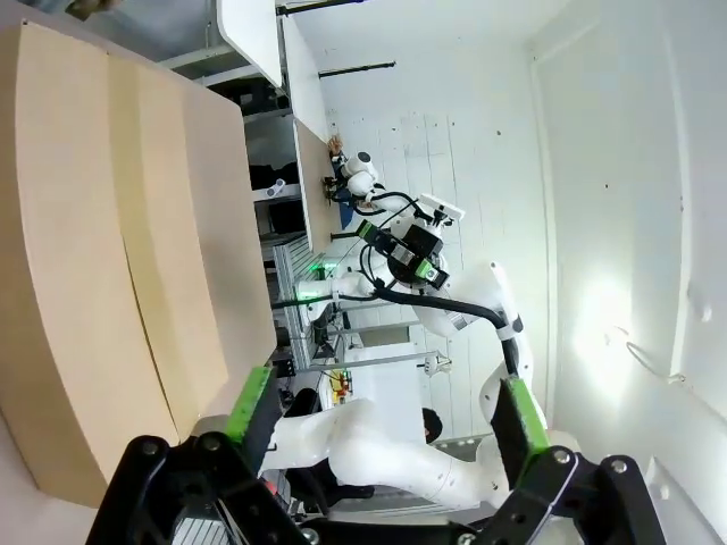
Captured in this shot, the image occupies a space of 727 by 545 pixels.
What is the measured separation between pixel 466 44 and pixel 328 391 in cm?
286.0

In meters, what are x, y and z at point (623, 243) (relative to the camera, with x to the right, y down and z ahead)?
(1.744, -0.237, 2.394)

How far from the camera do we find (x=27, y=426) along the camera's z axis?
0.724 ft

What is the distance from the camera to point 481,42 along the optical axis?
2.919 metres

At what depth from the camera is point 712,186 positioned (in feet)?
4.870

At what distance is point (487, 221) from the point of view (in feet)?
11.151

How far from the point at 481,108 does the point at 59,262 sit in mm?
3493

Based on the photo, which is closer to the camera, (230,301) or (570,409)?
(230,301)

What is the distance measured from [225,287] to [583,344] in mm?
3207

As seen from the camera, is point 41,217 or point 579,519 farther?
point 41,217

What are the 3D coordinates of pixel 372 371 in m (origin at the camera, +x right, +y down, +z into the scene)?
(0.039, 0.465, 2.022)

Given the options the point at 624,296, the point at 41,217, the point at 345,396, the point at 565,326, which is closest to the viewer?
the point at 41,217

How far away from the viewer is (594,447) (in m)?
2.967

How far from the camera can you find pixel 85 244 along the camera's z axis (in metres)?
0.247

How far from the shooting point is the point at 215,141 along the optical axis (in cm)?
74.4

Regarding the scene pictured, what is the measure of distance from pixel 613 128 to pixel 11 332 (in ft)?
9.667

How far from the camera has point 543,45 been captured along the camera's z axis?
278.4cm
